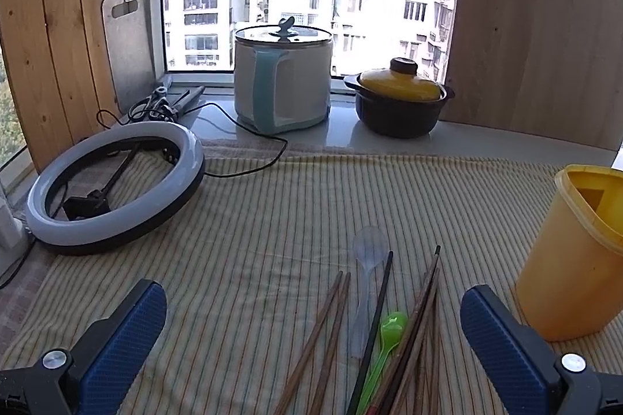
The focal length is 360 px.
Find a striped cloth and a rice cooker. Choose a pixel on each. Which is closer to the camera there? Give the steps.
Striped cloth: at (245, 263), depth ≈ 34.1 cm
Rice cooker: at (281, 63), depth ≈ 49.5 cm
Comparison: 34.1 < 49.5
Closer to the camera: striped cloth
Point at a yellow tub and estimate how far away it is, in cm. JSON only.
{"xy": [608, 232], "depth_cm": 18.8}
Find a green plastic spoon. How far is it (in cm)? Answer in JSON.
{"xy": [393, 323], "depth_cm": 28.5}
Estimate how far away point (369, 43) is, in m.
0.711
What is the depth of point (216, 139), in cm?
54.8
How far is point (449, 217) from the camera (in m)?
0.420
